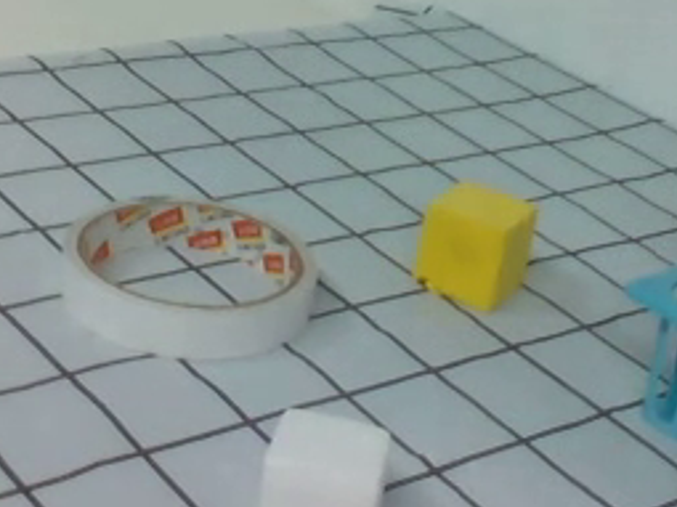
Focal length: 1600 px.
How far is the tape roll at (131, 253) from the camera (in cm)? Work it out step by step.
True size ≈ 8.8 cm
Edge pixels: (65, 269), (314, 288)
Apparent size = sqrt((314 - 65)^2 + (288 - 269)^2) = 250 px
Distance from the camera = focal length * true size / apparent size = 1600 * 8.8 / 250 = 56.3 cm
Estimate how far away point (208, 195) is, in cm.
66.7
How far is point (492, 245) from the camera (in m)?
0.609
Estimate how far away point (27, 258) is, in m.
0.592
